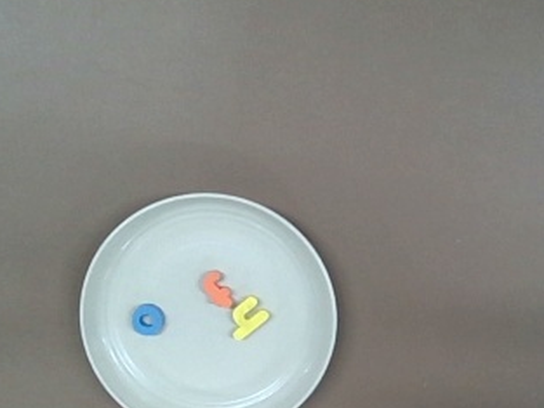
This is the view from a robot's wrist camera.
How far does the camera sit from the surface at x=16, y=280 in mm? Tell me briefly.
I'd say 550 mm.
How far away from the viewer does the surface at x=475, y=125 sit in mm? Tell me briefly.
Its depth is about 520 mm.
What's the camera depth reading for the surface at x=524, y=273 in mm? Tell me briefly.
527 mm or so.
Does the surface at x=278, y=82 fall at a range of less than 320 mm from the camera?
No
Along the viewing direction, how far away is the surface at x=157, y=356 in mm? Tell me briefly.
Roughly 544 mm from the viewpoint.
